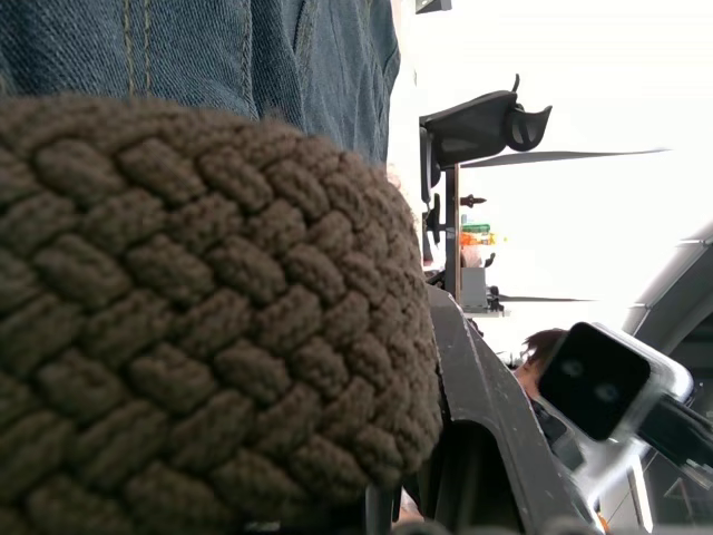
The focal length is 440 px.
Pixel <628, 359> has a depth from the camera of 201 millimeters.
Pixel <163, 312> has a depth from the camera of 47 millimeters.
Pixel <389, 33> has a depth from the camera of 368 millimeters.
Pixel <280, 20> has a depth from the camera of 163 millimeters.
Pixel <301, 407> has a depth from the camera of 52 millimeters.
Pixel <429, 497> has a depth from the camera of 66 millimeters.
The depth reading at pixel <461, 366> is 67 millimeters.
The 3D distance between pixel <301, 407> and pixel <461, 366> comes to 27 millimeters.
